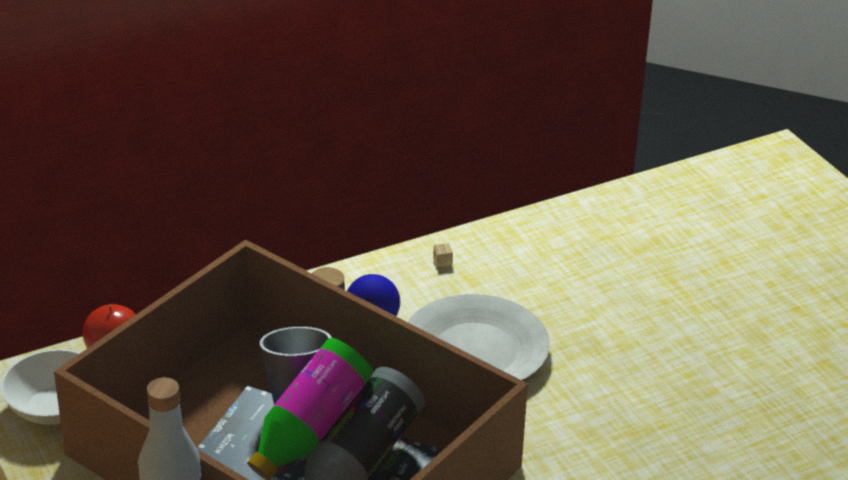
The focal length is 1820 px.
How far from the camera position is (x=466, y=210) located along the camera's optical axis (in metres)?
2.854

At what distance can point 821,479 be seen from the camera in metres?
1.987

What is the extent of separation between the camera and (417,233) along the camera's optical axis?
2.831m

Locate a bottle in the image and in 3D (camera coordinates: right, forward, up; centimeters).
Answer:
(310, 406), at (-11.6, 186.9, -17.1)

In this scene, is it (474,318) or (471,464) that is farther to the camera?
(474,318)

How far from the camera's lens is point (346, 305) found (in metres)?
2.039

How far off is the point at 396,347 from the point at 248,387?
0.572 feet

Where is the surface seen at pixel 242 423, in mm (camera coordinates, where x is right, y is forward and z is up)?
(-199, 1994, -201)

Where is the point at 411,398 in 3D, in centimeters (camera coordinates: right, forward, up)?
(-1.3, 192.0, -16.7)

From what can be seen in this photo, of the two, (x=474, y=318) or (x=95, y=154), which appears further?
(x=95, y=154)

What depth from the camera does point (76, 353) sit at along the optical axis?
6.792 feet

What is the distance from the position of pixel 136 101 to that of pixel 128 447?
0.687 meters

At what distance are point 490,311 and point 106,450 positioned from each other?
0.510 m

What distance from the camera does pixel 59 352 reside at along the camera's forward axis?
2.074 meters

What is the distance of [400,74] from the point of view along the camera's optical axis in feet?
8.660

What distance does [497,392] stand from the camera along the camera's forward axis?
6.385 ft

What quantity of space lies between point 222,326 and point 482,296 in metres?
0.316

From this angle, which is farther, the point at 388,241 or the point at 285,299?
the point at 388,241
